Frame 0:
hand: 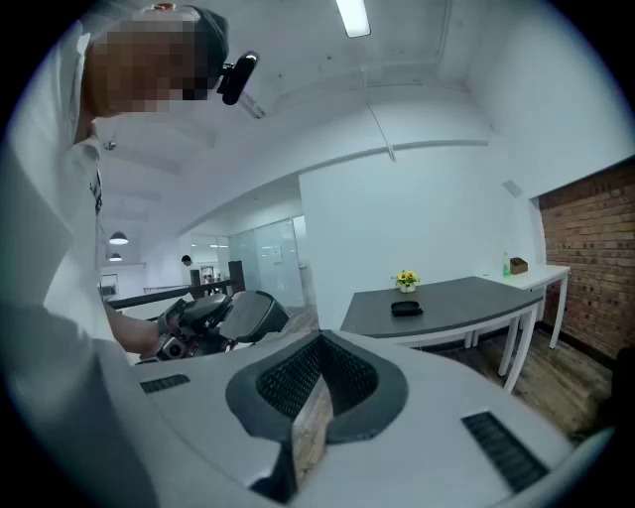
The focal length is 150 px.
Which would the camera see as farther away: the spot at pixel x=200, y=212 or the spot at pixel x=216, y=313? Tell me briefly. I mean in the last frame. The spot at pixel x=200, y=212.
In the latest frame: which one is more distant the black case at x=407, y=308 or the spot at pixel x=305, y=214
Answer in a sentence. The spot at pixel x=305, y=214 is deeper.
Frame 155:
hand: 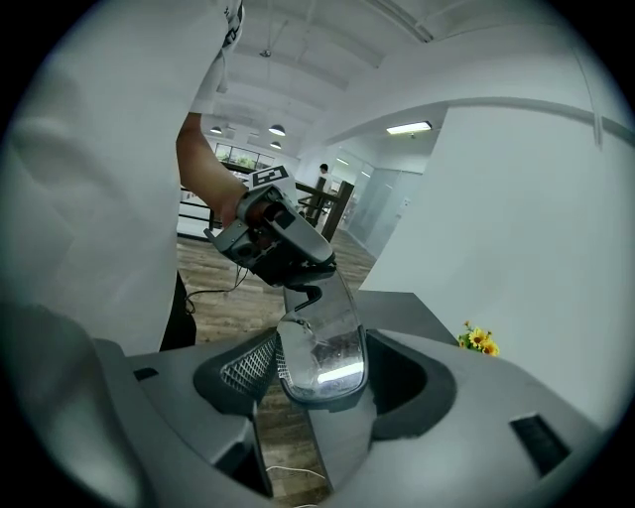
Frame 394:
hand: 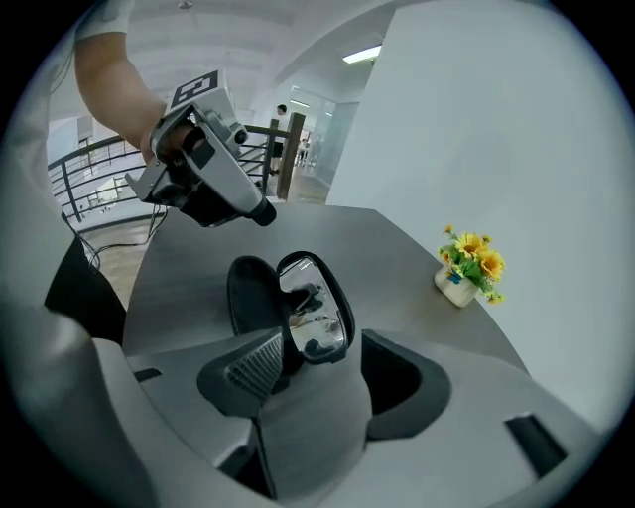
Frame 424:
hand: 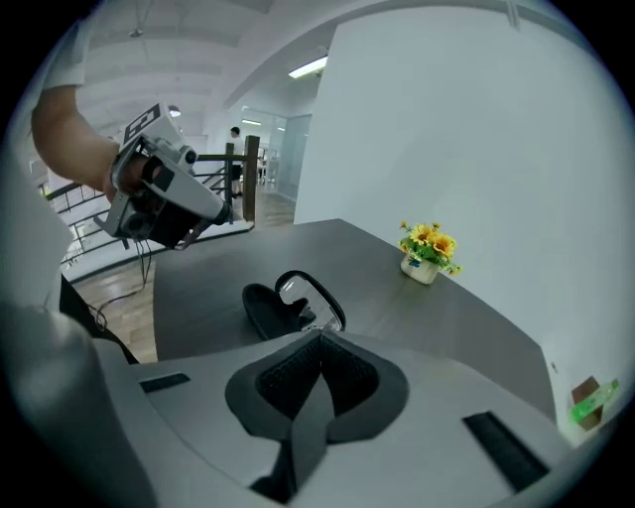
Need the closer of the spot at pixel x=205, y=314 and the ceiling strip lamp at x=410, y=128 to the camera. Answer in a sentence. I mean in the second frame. The spot at pixel x=205, y=314 is nearer.
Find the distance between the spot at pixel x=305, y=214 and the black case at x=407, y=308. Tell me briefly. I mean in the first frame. 1.23 m
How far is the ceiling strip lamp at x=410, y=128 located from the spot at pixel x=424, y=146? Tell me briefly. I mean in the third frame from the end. roughly 0.51 m
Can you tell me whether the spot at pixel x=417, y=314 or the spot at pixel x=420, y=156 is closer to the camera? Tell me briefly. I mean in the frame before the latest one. Closer: the spot at pixel x=417, y=314
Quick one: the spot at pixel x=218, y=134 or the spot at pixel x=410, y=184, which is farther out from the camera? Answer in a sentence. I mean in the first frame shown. It's the spot at pixel x=218, y=134.
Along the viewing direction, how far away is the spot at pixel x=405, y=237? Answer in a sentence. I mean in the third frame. It's roughly 0.52 m from the lens.
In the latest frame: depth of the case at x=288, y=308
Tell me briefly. Roughly 0.25 m from the viewpoint.
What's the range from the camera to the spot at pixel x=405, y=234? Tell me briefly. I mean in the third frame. Looks like 0.55 m.
